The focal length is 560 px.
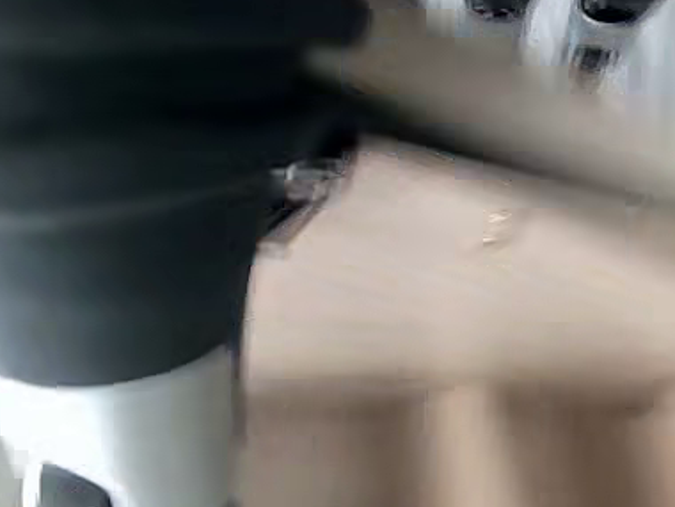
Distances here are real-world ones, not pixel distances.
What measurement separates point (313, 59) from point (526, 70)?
0.055m

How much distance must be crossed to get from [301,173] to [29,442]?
39 mm

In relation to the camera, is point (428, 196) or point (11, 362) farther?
point (428, 196)

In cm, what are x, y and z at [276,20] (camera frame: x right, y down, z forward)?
(-0.5, -2.1, 5.1)

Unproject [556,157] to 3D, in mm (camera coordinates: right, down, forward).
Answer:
(38, -17, 94)

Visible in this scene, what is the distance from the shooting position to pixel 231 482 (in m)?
0.064

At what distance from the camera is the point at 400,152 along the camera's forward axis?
7.8 cm

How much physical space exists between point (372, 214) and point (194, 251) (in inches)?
3.33

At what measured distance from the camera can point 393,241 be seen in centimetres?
14.6

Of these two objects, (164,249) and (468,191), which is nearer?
(164,249)

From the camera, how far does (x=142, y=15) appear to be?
43 millimetres

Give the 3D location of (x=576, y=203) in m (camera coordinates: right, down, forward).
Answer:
(0.045, -0.009, 0.102)

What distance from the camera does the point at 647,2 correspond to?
0.116 meters

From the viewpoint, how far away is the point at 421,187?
0.125m

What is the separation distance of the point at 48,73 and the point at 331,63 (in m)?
0.030

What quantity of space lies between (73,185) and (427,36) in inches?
2.28

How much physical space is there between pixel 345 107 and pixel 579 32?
94 mm

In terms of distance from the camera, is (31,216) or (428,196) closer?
(31,216)

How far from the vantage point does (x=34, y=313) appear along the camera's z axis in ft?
0.174

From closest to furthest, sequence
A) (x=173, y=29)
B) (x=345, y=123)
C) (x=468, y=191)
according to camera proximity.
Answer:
(x=173, y=29), (x=345, y=123), (x=468, y=191)

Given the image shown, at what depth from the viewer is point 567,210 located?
11.4 cm

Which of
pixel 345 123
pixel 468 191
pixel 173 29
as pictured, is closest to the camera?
pixel 173 29

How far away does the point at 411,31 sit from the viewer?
3.20 inches
